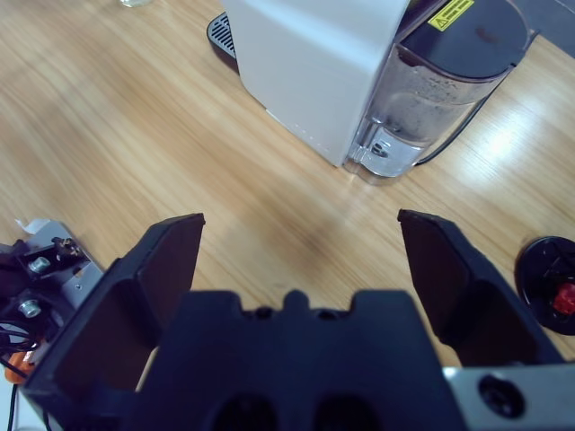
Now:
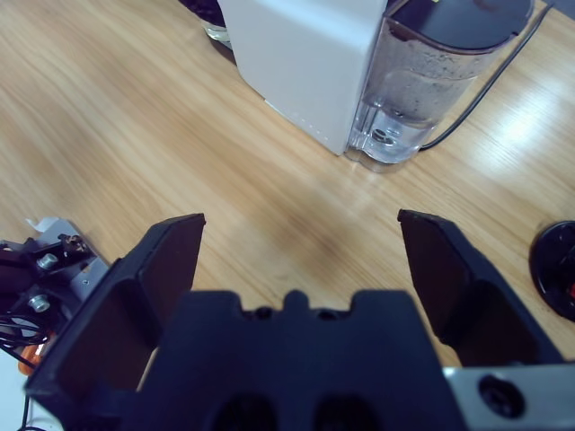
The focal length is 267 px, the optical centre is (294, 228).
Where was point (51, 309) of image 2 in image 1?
[42, 314]
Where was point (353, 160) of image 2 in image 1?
[351, 172]
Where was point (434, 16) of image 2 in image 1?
[440, 44]
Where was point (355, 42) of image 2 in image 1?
[364, 64]
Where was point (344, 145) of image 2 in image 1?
[343, 158]
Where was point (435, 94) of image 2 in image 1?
[436, 116]
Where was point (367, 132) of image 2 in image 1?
[366, 146]
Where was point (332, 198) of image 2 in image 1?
[331, 208]
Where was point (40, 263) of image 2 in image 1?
[32, 267]
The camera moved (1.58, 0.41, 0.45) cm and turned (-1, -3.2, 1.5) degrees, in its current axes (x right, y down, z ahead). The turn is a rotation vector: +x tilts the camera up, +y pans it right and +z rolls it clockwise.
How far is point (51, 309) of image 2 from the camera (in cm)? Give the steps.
In image 1: (42, 314)
Lens distortion: too large to triangulate
Depth by eye ≈ 26.1 cm
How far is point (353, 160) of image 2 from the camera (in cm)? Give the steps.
In image 1: (351, 172)
Lens distortion: small
Without the rotation = (351, 172) rotated by (1, 3.2, -1.5) degrees = (365, 165)
Parallax in x = 365 - 353 = 12 px
Pixels from centre = 365 - 294 = 71 px
Depth = (focal length * move right - pixels from centre * move ahead) / parallax = (267 * 1.58 - 71 * 0.45) / 12 = (421.86 - 31.95) / 12 = 389.91 / 12 = 32.5 cm
